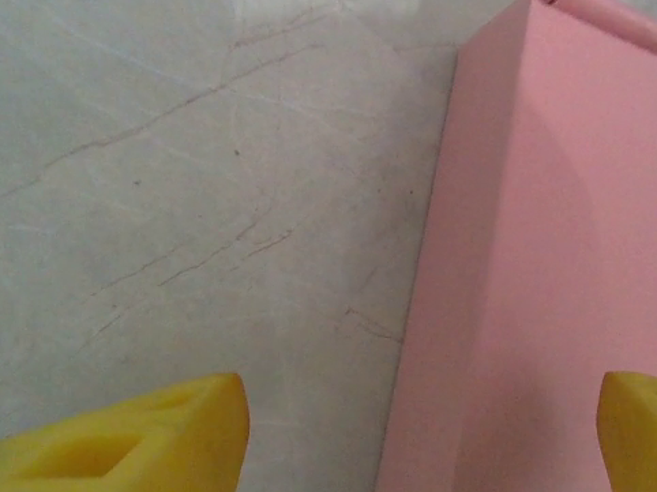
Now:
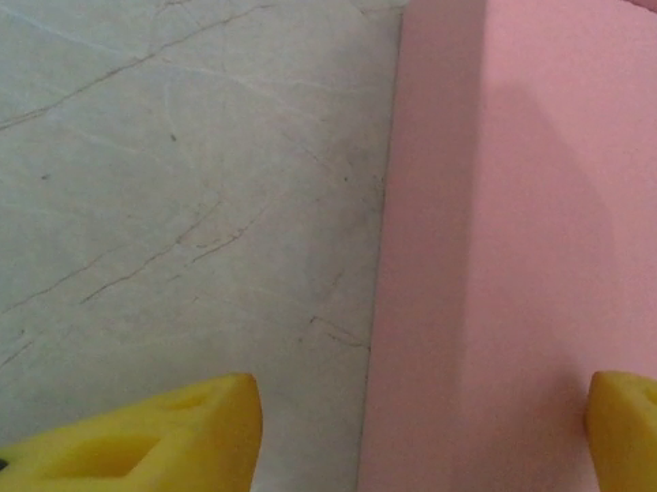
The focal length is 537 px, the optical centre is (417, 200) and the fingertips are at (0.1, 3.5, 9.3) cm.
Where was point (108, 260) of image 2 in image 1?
[182, 252]
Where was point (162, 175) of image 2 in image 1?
[227, 182]
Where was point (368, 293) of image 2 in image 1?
[397, 291]
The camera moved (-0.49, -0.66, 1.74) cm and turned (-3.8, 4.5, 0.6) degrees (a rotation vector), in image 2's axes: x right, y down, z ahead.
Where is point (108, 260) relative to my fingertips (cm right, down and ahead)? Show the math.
In image 1: (182, 252)
Lens distortion: small
Corrected for the turn = (182, 252) rotated by (3.8, -4.5, -0.6) degrees = (131, 220)
Parallax in y = 220 - 260 = -40 px
Pixels from centre = 220 - 200 = 20 px
Depth = (focal length * move down - pixels from centre * move ahead) / parallax = (537 * (-0.66) - 20 * 1.74) / (-40) = (-354.42 - 34.8) / (-40) = -389.22 / (-40) = 9.7 cm
Right of the camera = (x - centre x) * depth / focal length = (108 - 417) * 9.7 / 537 = -5.6 cm
Down from the camera = (y - centre y) * depth / focal length = (260 - 200) * 9.7 / 537 = 1.1 cm
From the fingertips = (right, down, depth) - fingertips = (-5.6, 1.1, 9.7) - (0.1, 3.5, 9.3) = (-5.7, -2.4, 0.4) cm
Would the fingertips close on that exact spot? no
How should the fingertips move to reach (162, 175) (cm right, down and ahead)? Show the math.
In image 1: (227, 182)
Lens distortion: small
Corrected for the turn = (227, 182) rotated by (3.8, -4.5, -0.6) degrees = (177, 147)
Parallax in y = 147 - 175 = -28 px
Pixels from centre = 147 - 200 = -53 px
Depth = (focal length * move down - pixels from centre * move ahead) / parallax = (537 * (-0.66) - (-53) * 1.74) / (-28) = (-354.42 - (-92.22)) / (-28) = -262.2 / (-28) = 9.4 cm
Right of the camera = (x - centre x) * depth / focal length = (162 - 417) * 9.4 / 537 = -4.5 cm
Down from the camera = (y - centre y) * depth / focal length = (175 - 200) * 9.4 / 537 = -0.4 cm
From the fingertips = (right, down, depth) - fingertips = (-4.5, -0.4, 9.4) - (0.1, 3.5, 9.3) = (-4.6, -3.9, 0.1) cm
Would the fingertips close on that exact spot? no
